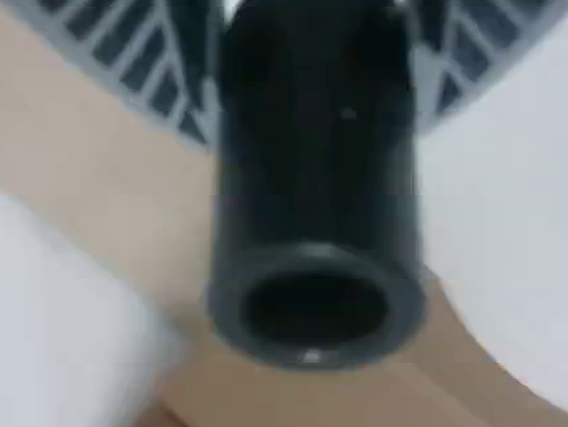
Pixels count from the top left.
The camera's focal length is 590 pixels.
From where this photo was taken, how far away is the black sleeve at pixel (314, 185)? Tell me briefly.
Answer: Around 9.0 cm.
What's the range from the camera to the point at (325, 96)? Answer in a sentence.
Answer: I'd estimate 9.7 cm.
How far back from the lens is the point at (357, 122)? Tell me briefly.
Answer: Approximately 9.7 cm.
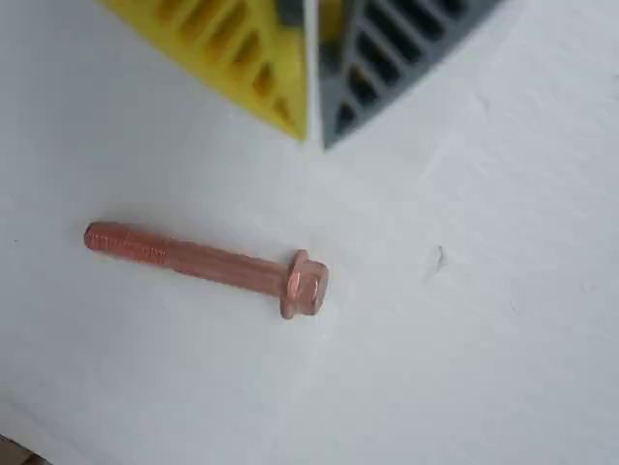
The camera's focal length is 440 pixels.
From where this photo was taken, how far away is the point at (53, 447)? Tell me briefly.
Answer: Around 21.8 cm.
What's the range from the camera to the point at (76, 438)? Answer in a sentence.
Answer: I'd estimate 21.8 cm.
How far back from the lens is the point at (54, 404)? Tell me briefly.
Answer: Approximately 21.9 cm.
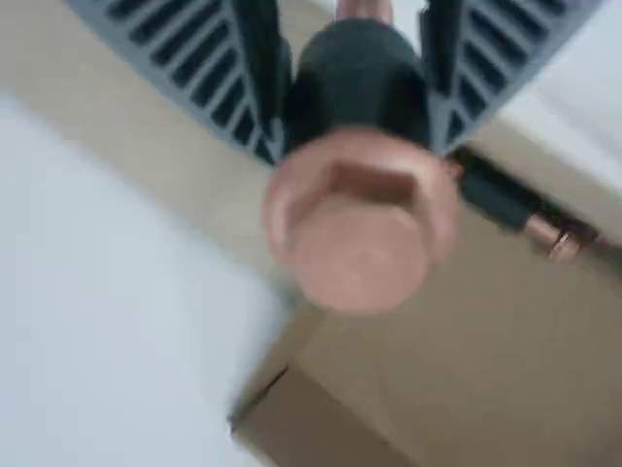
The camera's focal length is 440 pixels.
From where this photo was taken, how far away is the point at (359, 96)? Tell me briefly.
Answer: Around 7.9 cm.
What's the range from the camera to the point at (234, 98)? Answer in a sentence.
Answer: I'd estimate 7.9 cm.
How far back from the lens is the point at (362, 89)? Tell me briefly.
Answer: Approximately 8.0 cm.
